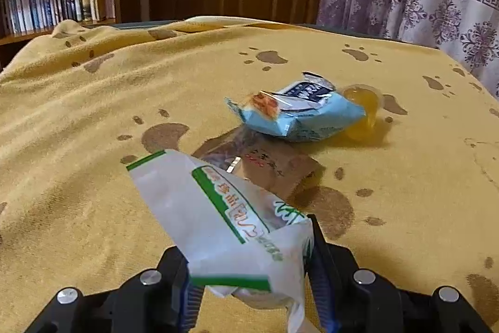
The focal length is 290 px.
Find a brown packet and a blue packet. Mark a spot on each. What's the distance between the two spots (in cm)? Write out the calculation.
Brown packet: at (272, 164), depth ~ 19.8 cm
Blue packet: at (308, 111), depth ~ 21.4 cm
Gap across the image ~ 4.8 cm
Depth gap = 21.4 - 19.8 = 1.6 cm
Total distance = sqrt(gap across the image**2 + depth gap**2) = sqrt(4.8**2 + 1.6**2) = 5.1 cm
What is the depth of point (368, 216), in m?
0.19
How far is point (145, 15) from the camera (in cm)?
120.4
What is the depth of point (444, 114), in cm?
31.5
